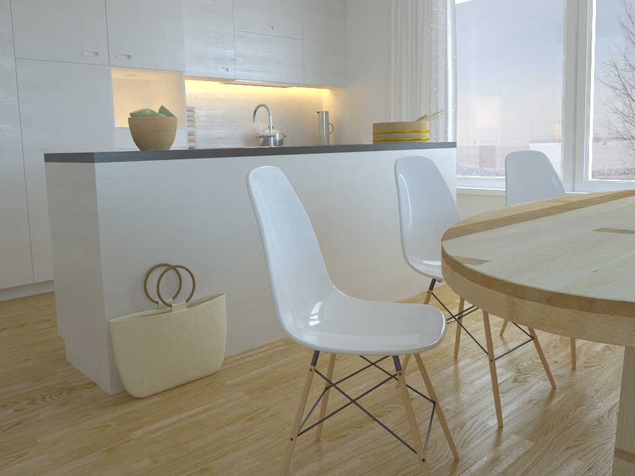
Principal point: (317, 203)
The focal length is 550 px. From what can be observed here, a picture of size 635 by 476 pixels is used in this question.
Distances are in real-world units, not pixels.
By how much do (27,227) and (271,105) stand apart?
2.73 meters

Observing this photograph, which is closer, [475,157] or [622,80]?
[622,80]

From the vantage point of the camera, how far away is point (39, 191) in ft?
11.8

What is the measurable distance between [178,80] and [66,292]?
2324 mm

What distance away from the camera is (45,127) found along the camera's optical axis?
11.8ft

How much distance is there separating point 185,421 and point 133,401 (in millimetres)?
290

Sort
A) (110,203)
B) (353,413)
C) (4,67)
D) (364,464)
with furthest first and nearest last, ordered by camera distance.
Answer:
(4,67) > (110,203) > (353,413) > (364,464)

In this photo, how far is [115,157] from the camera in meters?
2.11

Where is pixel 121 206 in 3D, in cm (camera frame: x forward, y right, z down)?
(214, -76, 1)

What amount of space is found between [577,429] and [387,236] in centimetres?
159

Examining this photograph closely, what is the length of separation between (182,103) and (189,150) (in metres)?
2.13

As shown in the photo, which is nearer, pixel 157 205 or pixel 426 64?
pixel 157 205

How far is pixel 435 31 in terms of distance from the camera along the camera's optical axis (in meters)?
4.81

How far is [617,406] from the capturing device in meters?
1.95

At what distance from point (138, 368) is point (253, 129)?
3.63m

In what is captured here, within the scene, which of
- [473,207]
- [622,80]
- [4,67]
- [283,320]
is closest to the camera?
[283,320]

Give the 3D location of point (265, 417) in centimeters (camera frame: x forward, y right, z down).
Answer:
(194, -19, 76)

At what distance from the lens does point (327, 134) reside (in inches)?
228

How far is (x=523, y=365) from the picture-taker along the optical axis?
232 centimetres

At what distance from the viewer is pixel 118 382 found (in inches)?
85.6

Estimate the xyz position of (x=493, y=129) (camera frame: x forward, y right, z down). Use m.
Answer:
(4.68, 1.50, -0.63)

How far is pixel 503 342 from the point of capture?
260 centimetres

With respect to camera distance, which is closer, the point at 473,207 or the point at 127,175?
the point at 127,175
